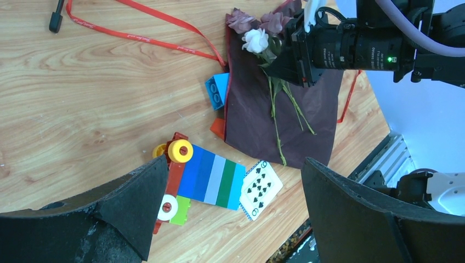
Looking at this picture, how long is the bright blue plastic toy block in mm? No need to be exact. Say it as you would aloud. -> Fifty-four millimetres.
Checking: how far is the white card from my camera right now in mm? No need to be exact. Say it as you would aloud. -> Three hundred ninety-seven millimetres.
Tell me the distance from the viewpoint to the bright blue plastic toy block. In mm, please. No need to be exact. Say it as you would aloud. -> Three hundred fifty-two millimetres.
